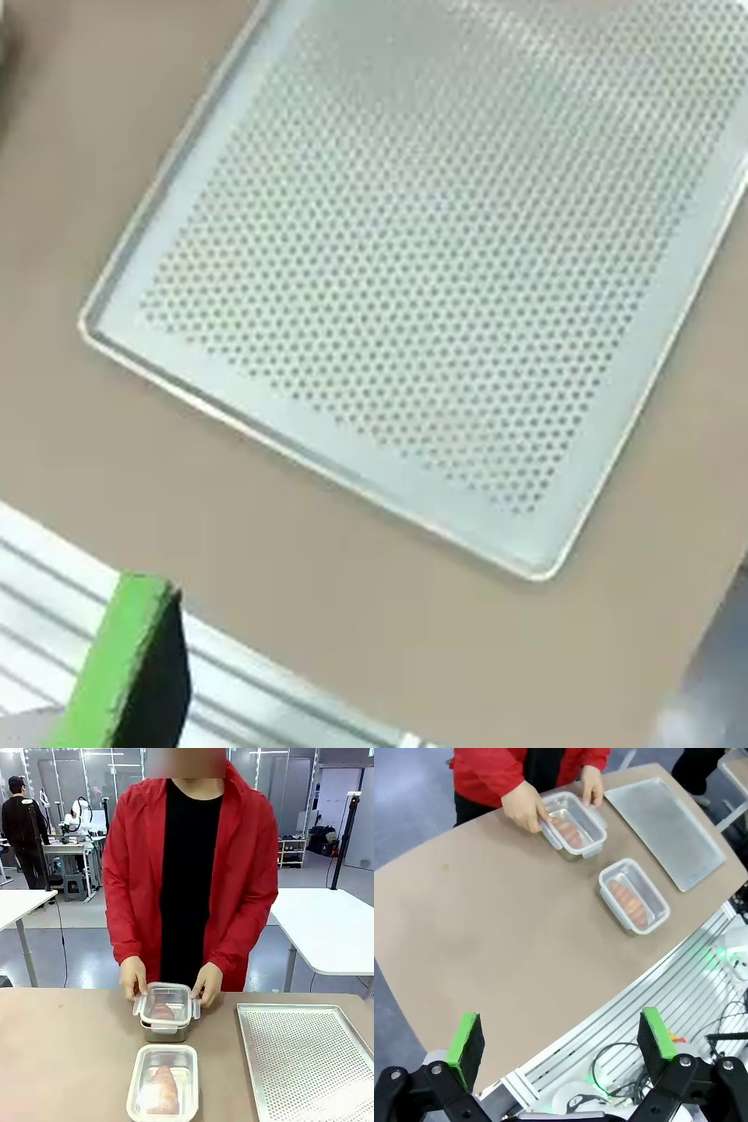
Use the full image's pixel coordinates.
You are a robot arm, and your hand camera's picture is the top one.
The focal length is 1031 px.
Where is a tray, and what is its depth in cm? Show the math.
Position in the image: (462, 160)
Endpoints: (235, 52), (697, 291)
Apparent span = √((697 - 235)² + (291 - 52)²) = 520 px
Actual span ≈ 31.0 cm
Depth = focal length × actual span / apparent span = 1031 × 31.0 / 520 = 61.5 cm
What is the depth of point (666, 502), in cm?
57.5
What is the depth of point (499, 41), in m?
0.607
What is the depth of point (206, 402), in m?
0.573
